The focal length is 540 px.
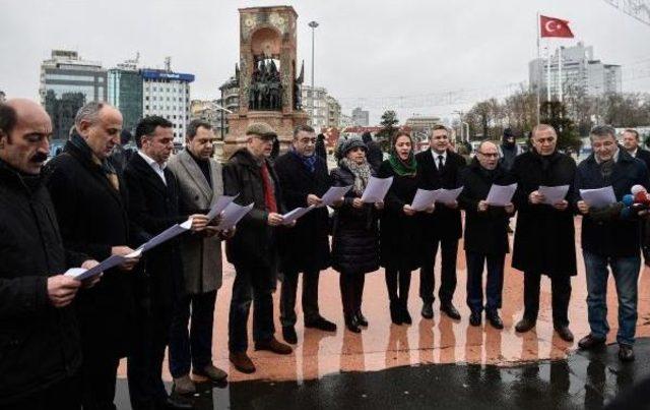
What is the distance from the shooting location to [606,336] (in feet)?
16.3

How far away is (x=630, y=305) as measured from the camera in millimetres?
4535

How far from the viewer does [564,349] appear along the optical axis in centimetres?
477

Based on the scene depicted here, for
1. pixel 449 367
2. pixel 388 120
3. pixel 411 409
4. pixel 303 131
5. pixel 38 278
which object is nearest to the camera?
pixel 38 278

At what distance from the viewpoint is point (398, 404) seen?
12.0 feet

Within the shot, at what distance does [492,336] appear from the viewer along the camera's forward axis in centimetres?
512

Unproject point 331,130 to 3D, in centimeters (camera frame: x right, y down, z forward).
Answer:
(24, -273, 1981)

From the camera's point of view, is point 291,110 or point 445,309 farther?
point 291,110

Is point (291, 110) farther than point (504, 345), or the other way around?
point (291, 110)

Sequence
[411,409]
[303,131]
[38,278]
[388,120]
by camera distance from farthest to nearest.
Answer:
1. [388,120]
2. [303,131]
3. [411,409]
4. [38,278]

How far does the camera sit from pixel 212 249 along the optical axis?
4102mm

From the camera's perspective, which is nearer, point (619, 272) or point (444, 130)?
point (619, 272)

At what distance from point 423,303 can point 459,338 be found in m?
1.11

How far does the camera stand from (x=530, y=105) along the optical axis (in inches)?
2170

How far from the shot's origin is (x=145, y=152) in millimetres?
3568

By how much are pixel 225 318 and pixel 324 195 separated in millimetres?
1884

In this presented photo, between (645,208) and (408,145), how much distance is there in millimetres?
2135

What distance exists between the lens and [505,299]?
6.48 meters

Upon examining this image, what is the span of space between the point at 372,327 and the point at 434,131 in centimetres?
212

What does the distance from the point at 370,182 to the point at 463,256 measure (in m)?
5.06

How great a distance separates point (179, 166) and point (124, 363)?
1.85 meters

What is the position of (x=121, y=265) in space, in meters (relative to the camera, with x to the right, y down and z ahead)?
(-1.04, 0.31, 2.75)

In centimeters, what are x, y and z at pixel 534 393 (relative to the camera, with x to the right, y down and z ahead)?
(149, 134, 383)
